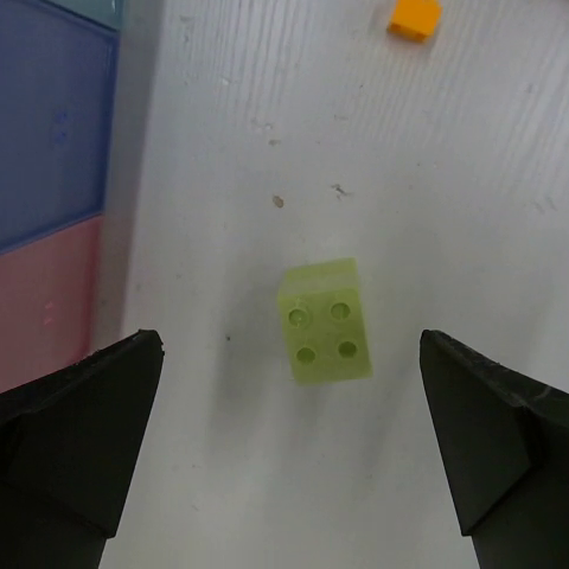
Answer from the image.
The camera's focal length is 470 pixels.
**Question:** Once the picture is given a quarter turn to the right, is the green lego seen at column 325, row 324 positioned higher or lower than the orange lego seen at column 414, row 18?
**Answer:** Higher

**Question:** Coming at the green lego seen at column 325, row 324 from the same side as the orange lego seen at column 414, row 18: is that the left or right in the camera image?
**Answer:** Right

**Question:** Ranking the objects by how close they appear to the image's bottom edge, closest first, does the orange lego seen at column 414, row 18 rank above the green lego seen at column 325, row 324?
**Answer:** No

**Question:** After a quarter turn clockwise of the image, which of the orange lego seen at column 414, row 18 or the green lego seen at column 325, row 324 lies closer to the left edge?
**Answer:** The green lego

